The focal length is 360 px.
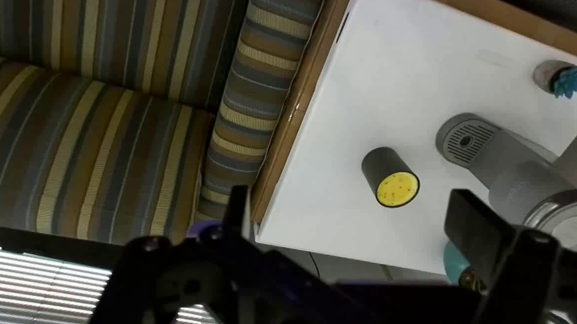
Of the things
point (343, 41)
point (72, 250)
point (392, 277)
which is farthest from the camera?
point (72, 250)

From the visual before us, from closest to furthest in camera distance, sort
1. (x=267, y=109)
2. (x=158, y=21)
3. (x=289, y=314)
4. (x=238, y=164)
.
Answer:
(x=289, y=314)
(x=267, y=109)
(x=238, y=164)
(x=158, y=21)

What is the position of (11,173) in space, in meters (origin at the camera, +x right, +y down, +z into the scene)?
(-0.606, 0.026, 0.791)

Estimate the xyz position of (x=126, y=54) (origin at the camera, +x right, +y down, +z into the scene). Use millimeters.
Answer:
(-429, -287, 963)

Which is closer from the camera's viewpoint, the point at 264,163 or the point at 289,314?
the point at 289,314

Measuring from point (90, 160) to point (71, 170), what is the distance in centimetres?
4.4

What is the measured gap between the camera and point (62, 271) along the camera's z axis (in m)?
1.275

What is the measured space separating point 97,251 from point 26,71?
2.121ft

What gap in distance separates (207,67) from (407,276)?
2.843 ft

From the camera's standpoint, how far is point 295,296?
0.082 meters

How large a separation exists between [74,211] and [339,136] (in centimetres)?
61.4

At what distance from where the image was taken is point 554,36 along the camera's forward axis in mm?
744

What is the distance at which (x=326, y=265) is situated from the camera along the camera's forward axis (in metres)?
1.334

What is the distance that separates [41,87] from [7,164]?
0.737 feet

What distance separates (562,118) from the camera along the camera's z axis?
82.7 centimetres

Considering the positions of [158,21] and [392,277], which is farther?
[392,277]

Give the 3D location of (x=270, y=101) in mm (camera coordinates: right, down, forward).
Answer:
(-38, -128, 769)

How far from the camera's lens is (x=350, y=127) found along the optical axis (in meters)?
0.768

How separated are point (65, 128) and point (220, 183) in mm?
389

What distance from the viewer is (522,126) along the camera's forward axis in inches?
32.50

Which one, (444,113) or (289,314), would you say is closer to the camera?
(289,314)

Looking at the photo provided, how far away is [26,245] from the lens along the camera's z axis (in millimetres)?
1223

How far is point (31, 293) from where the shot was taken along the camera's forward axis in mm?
1226
